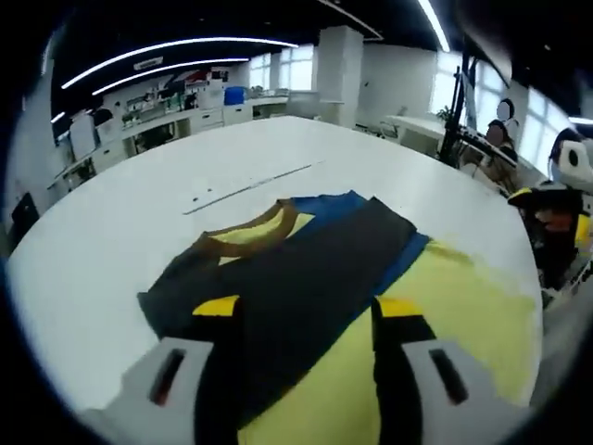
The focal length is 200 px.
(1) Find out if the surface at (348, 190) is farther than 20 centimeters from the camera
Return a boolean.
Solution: true
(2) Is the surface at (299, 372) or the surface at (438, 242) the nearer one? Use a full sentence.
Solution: From the camera's viewpoint, the closer of the surface at (299, 372) and the surface at (438, 242) is the surface at (299, 372).
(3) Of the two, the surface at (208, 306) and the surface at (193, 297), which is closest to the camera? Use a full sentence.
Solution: From the camera's viewpoint, the closer of the surface at (208, 306) and the surface at (193, 297) is the surface at (208, 306).
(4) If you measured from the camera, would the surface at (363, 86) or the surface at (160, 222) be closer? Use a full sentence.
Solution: Between the surface at (363, 86) and the surface at (160, 222), the one that comes first in depth is the surface at (160, 222).
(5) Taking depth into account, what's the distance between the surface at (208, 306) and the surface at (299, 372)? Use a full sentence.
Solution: Taking depth into account, the surface at (208, 306) and the surface at (299, 372) are 9 centimeters apart.
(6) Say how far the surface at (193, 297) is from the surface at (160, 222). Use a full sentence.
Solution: Taking depth into account, the surface at (193, 297) and the surface at (160, 222) are 17 centimeters apart.
